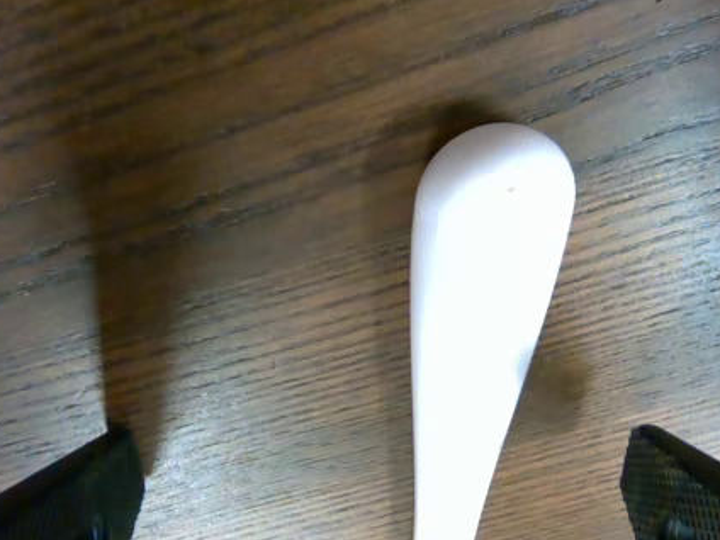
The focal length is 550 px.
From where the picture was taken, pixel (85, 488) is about 81 mm away.
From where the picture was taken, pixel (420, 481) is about 102 mm away.
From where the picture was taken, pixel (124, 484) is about 93 mm away.
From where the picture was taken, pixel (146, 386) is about 93 mm away.
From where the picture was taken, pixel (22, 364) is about 89 mm away.
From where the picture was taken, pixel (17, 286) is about 83 mm away.
